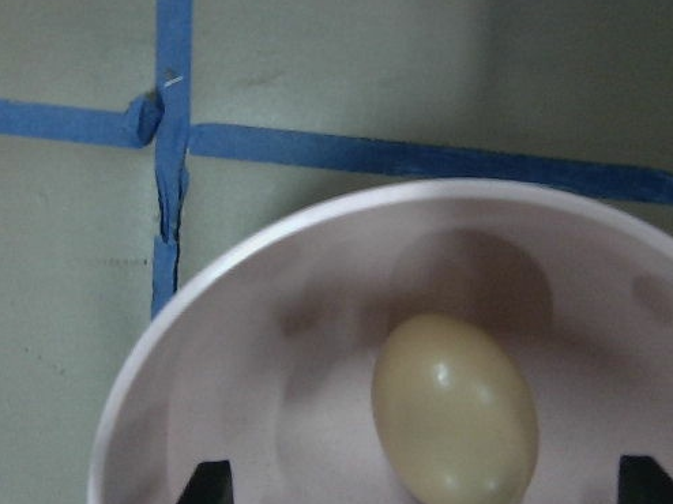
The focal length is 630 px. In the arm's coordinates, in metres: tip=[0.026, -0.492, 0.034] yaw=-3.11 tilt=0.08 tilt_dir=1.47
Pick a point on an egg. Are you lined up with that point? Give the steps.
Egg: at (451, 397)
Where the gripper would land: (420, 470)
Offset right in the picture ≈ 0.009 m
Offset up in the picture ≈ 0.020 m
Picture right, in the arm's axes = (cos(yaw), sin(yaw)) = (cos(-3.11), sin(-3.11)) = (-1.000, -0.032)
Picture up, in the arm's axes = (-sin(yaw), cos(yaw)) = (0.032, -1.000)
Move = offset right × picture right + offset up × picture up = 0.009 × (-1.000, -0.032) + 0.020 × (0.032, -1.000) = (-0.008, -0.020) m
Target = tip + move = (0.026, -0.492) + (-0.008, -0.020) = (0.018, -0.512) m
Distance to move = √((-0.008)² + (-0.020)²) = 0.022 m
Lined up (within 0.02 m)? 0.022 ≥ 0.02, so no
